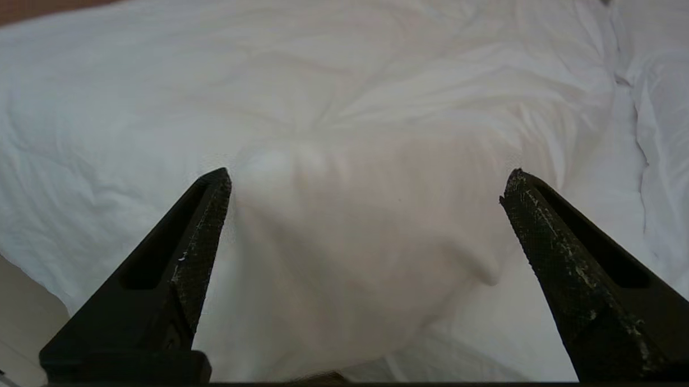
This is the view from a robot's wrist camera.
Input: What's the camera depth reading for the point at (521, 21) (millimetres)?
Output: 1191 mm.
Input: Checking: how far is the point at (550, 141) from my camera right now (millimetres)?
Output: 588 mm.
Input: What is the true 3D distance from the point at (632, 149) to the point at (550, 141) (millimetres)?
Output: 215 mm.
Input: How far away does the point at (364, 43) sit from the point where this was shot (millimetres)?
Output: 1038 mm.
